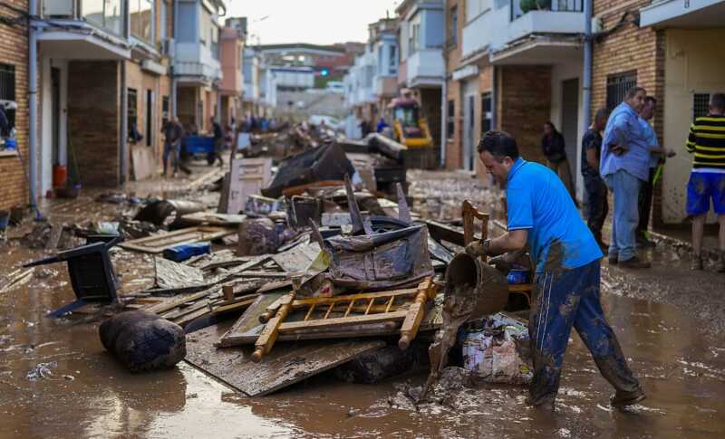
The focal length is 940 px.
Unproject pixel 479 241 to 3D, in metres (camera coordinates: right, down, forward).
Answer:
(0.72, 0.13, 5.75)

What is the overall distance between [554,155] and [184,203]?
23.3 ft

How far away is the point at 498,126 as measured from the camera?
22.4 metres

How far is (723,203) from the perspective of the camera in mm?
9758

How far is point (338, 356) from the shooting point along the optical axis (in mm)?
5855

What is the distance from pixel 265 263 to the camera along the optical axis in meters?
9.33

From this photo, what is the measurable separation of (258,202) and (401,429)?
8650mm

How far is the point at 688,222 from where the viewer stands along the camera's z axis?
1335cm

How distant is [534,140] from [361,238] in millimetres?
15937

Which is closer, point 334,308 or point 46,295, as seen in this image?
point 334,308

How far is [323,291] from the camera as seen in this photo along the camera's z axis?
21.6 feet

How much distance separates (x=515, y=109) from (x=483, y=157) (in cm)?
1742

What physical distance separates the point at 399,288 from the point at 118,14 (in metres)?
15.3

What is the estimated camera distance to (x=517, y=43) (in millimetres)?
18516

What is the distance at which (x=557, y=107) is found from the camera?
69.3 ft

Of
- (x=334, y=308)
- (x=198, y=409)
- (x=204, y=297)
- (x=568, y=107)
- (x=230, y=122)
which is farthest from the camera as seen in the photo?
(x=230, y=122)

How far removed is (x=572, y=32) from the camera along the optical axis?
17.2 metres

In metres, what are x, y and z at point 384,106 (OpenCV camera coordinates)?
(1.29, -6.60, 54.50)

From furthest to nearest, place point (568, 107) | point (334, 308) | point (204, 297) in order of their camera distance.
point (568, 107)
point (204, 297)
point (334, 308)

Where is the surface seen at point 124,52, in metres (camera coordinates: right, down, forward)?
(-5.14, -3.62, 20.20)

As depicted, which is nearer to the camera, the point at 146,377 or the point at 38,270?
the point at 146,377

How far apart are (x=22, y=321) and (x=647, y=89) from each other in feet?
30.8

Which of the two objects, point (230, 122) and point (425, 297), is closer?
point (425, 297)
